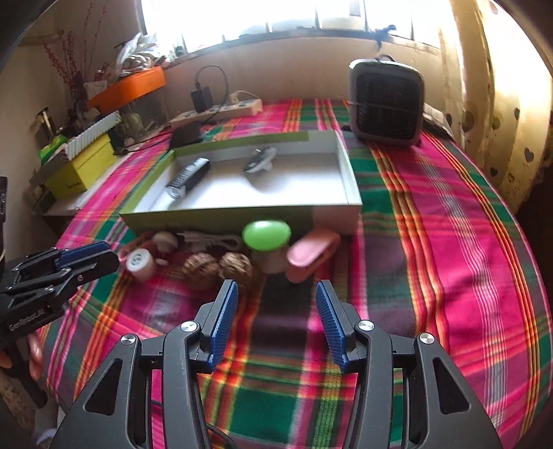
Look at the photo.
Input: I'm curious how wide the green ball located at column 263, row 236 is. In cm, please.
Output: roughly 3.5cm
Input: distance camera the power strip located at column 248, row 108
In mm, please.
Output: The power strip located at column 248, row 108 sits about 435mm away.
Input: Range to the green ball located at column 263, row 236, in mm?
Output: About 151mm.
